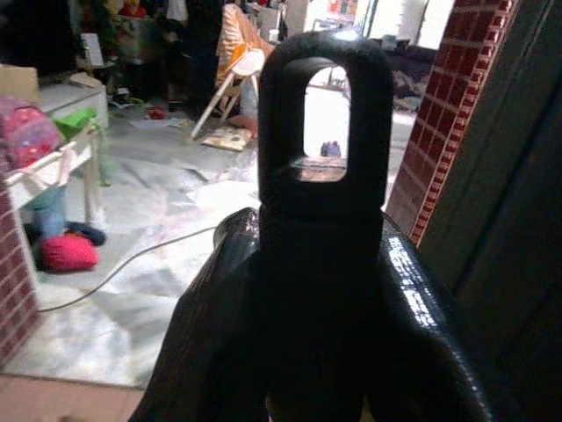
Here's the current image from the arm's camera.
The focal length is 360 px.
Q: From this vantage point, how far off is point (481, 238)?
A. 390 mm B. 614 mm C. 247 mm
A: B.
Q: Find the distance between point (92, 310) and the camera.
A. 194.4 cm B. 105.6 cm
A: B.
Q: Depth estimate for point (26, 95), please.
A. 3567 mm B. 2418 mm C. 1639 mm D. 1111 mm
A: D.
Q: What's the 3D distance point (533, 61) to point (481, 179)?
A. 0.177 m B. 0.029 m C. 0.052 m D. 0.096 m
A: A.
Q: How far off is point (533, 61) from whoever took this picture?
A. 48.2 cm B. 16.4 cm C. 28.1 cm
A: A.
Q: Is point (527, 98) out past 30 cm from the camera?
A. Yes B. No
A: A.
